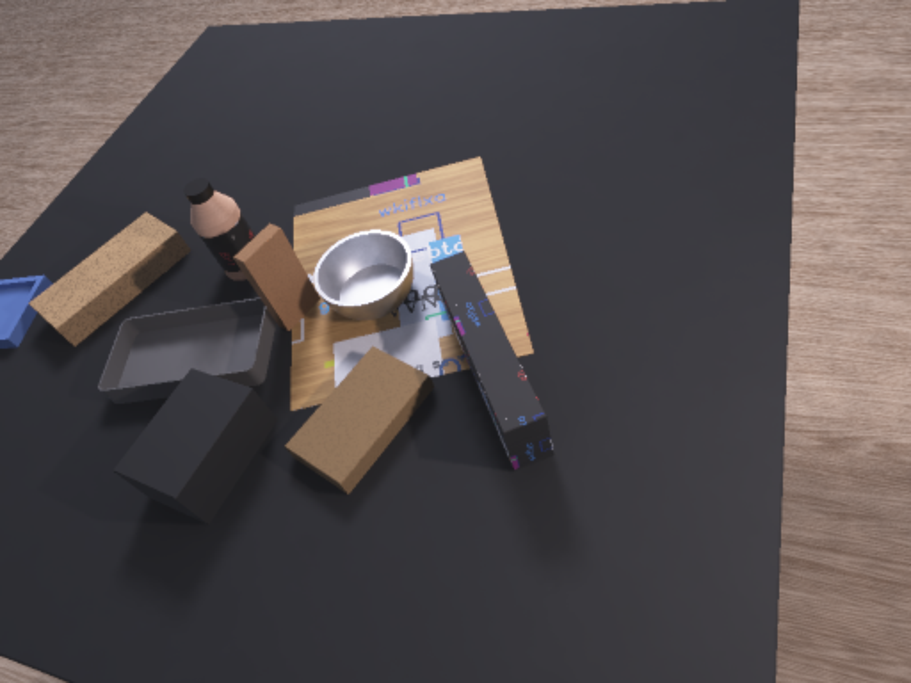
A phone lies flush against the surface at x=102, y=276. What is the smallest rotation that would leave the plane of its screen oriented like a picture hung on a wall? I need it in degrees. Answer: 89
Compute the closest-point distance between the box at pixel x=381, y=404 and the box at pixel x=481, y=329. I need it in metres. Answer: 0.04
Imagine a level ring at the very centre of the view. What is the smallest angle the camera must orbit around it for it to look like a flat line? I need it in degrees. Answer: 51
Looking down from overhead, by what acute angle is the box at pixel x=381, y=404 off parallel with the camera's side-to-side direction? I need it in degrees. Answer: 54
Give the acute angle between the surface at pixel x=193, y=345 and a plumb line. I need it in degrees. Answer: 90
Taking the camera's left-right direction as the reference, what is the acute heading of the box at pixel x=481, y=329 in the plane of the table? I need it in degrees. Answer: 72
